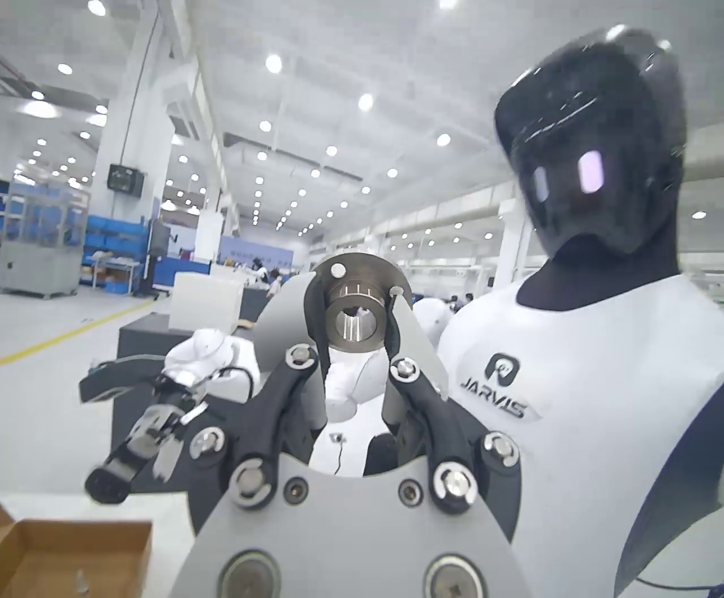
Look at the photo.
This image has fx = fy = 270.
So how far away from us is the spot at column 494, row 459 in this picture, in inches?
approximately 3 inches

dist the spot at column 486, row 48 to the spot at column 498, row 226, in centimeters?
approximately 392 centimeters

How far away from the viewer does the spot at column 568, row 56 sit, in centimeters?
approximately 22 centimeters

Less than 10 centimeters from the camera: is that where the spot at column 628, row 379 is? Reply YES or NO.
NO

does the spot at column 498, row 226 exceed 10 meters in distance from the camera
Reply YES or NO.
NO

